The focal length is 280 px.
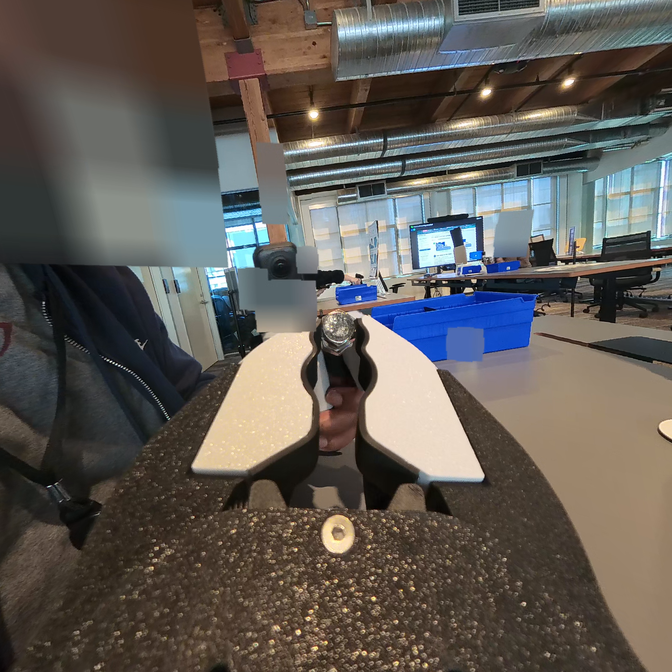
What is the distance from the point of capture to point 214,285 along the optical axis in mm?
4526

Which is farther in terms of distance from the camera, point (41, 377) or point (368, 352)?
point (41, 377)

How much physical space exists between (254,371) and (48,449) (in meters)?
0.219

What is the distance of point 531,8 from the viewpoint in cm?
201.5

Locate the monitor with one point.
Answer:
(446, 241)

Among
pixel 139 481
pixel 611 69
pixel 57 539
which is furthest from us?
pixel 611 69

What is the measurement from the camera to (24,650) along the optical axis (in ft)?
0.516

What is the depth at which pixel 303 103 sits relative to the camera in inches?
154.49

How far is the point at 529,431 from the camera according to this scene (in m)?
0.302

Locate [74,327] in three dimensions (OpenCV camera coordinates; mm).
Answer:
(-229, -7, 246)

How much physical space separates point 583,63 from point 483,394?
233.89 inches

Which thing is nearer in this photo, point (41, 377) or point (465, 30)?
point (41, 377)

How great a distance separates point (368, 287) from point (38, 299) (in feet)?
6.219

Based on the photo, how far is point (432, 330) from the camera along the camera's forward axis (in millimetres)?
530

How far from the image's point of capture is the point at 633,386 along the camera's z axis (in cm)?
36.0

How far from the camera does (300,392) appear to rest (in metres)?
0.084

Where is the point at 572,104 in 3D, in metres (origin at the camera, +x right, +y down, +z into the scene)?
(3.980, -3.898, 4.740)

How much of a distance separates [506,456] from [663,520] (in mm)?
233
